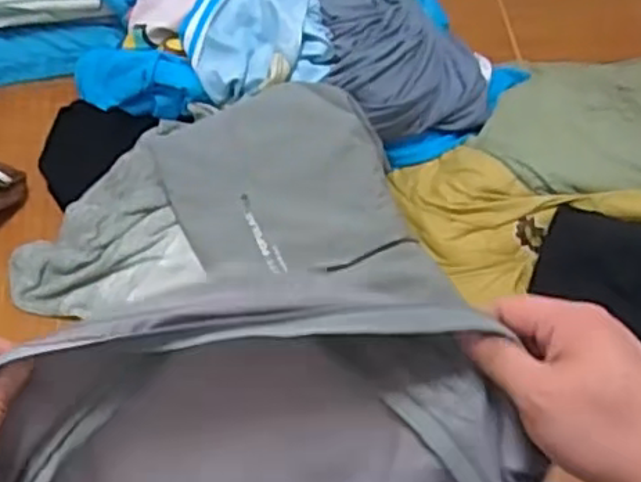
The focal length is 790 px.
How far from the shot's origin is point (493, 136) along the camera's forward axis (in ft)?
4.46

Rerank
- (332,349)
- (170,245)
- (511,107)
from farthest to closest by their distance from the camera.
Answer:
(511,107), (170,245), (332,349)

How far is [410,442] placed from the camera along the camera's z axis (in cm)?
45.0

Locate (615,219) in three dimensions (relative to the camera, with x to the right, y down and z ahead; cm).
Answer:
(44.0, -3.1, 121.9)

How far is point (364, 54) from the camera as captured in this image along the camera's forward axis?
4.236ft

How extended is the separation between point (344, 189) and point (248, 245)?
0.17m

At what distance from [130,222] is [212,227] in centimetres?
13.3

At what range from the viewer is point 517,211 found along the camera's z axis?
1.24 metres

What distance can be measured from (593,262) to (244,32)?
2.161 ft

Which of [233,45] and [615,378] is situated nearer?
[615,378]

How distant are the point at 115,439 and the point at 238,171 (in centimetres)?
83.1

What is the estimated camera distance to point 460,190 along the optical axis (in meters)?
1.28

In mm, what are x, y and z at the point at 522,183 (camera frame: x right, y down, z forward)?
(311, -87, 1252)

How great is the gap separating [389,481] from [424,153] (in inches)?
38.09

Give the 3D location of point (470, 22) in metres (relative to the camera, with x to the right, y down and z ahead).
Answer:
(0.317, -0.463, 1.752)

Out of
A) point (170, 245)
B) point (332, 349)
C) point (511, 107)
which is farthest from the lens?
point (511, 107)

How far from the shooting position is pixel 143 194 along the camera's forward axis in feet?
4.21

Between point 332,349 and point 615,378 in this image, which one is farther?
point 332,349

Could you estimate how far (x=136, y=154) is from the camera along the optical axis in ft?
4.44

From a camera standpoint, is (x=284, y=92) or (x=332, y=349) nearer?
(x=332, y=349)

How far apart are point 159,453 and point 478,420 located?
17.9 centimetres

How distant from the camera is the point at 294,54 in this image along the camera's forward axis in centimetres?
129.2

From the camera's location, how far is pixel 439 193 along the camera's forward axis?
4.248 ft
